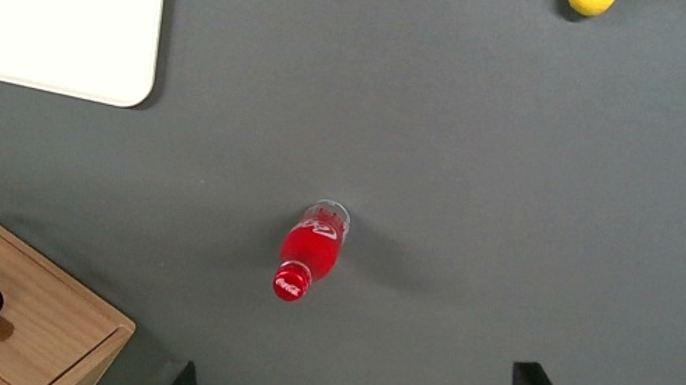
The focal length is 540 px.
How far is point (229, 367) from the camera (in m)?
0.66
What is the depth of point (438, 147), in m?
0.59
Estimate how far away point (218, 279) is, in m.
0.63
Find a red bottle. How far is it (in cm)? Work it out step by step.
Position in the image: (311, 247)
Endpoints: (287, 236), (332, 266)
Span in the image = √((332 − 287)² + (266 − 236)²) = 54 px
Real span ≈ 5.1 cm
Distance = focal length × real span / span in the image = 540 × 5.1 / 54 = 51.0 cm
